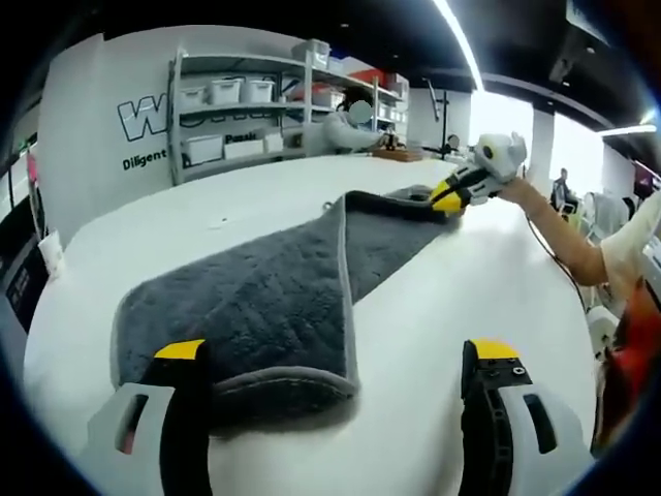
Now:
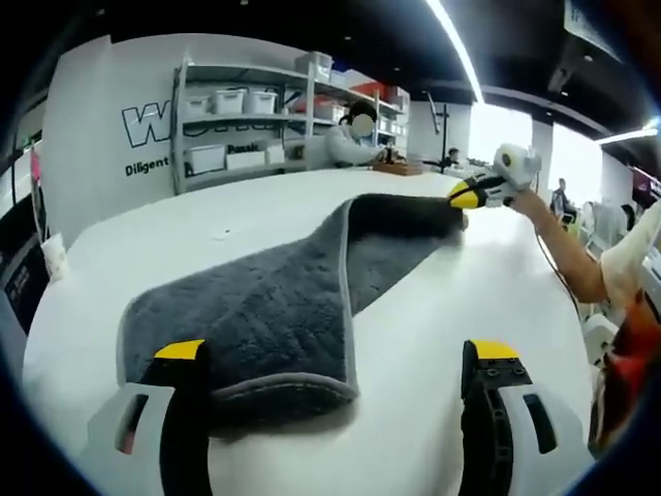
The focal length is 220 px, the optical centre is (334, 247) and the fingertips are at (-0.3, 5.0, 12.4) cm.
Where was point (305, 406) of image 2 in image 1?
[302, 403]
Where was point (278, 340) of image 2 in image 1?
[272, 331]
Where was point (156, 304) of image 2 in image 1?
[151, 296]
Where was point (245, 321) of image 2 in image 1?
[238, 311]
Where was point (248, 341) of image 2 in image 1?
[241, 333]
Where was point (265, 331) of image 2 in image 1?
[260, 321]
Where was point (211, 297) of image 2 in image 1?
[205, 287]
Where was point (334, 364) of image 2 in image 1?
[332, 355]
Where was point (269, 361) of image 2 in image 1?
[263, 353]
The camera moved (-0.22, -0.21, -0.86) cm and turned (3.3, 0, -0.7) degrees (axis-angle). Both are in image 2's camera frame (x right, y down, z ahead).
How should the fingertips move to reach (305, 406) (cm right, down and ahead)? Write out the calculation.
Same point in image 1: (302, 403)
Lens distortion: too large to triangulate
Depth by eye ≈ 10.8 cm
Right of the camera ≈ -1.8 cm
Down from the camera ≈ 9.8 cm
Offset = (right, down, depth) − fingertips = (-1.8, 9.8, 10.8) − (-0.3, 5.0, 12.4) = (-1.5, 4.8, -1.6) cm
Is that point where the fingertips would close? no
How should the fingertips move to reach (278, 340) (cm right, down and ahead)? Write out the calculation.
Same point in image 1: (272, 331)
Lens distortion: small
With the camera's turn undone = (272, 331) rotated by (-3.3, 0, 0.7) degrees = (269, 345)
Shift in x = 269 − 278 = -9 px, too small to triangulate
Depth by eye ≈ 15.5 cm
Right of the camera ≈ -4.4 cm
Down from the camera ≈ 7.2 cm
Offset = (right, down, depth) − fingertips = (-4.4, 7.2, 15.5) − (-0.3, 5.0, 12.4) = (-4.1, 2.2, 3.1) cm
Is that point where the fingertips would close? no
